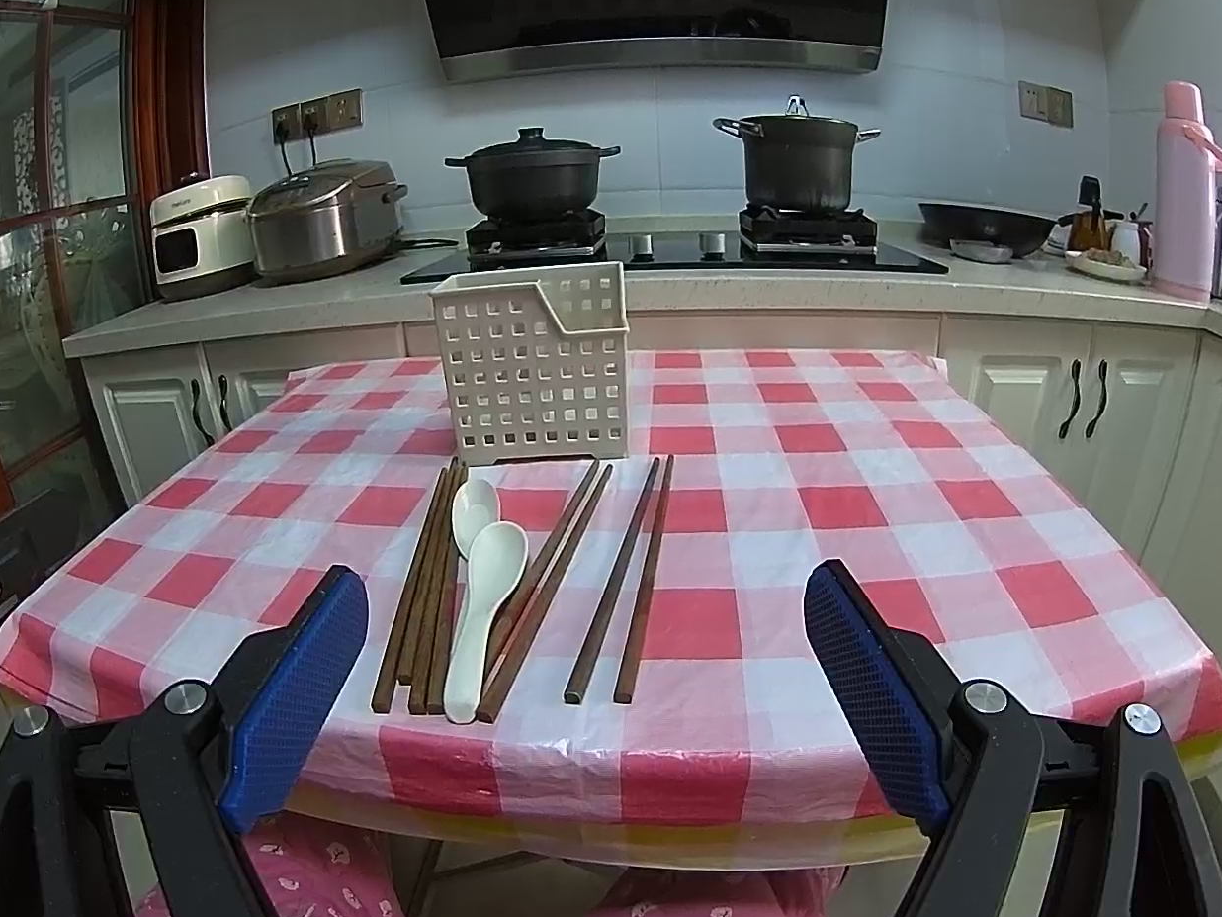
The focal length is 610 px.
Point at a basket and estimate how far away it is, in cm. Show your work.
Position in the image: (531, 341)
Opposite edges: (444, 371), (626, 358)
Size in pixels = √((626 - 444)² + (371 - 358)²) = 182 px
Real size ≈ 14.1 cm
Depth = focal length · real size / size in pixels = 610 · 14.1 / 182 = 47.3 cm
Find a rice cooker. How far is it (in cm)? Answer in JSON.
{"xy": [201, 233], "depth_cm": 100.8}
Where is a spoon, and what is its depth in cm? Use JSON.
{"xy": [497, 560], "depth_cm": 35.3}
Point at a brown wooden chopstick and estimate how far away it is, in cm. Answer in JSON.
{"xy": [630, 537], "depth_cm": 38.8}
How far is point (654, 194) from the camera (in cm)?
126.0
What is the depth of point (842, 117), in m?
1.142
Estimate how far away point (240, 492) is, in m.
0.476
